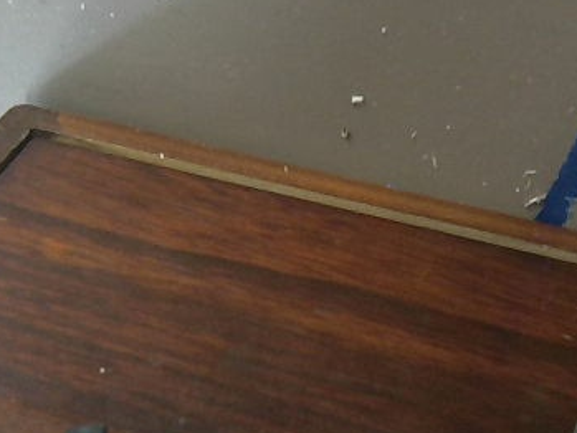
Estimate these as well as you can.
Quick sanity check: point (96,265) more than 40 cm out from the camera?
no
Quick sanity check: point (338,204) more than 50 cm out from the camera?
no
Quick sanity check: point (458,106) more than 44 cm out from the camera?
no
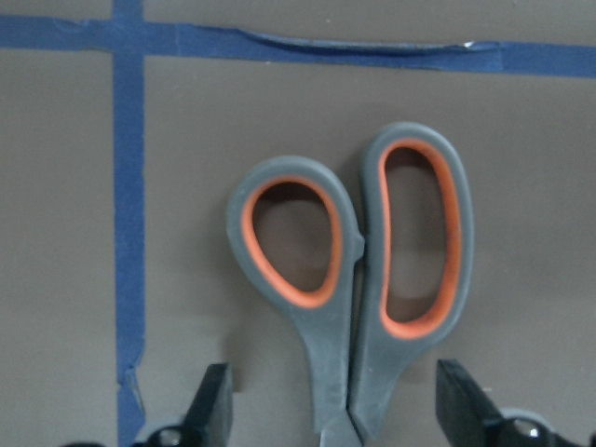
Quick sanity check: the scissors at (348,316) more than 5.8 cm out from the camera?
yes
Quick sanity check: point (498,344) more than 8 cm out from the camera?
yes
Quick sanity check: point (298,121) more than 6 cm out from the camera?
yes
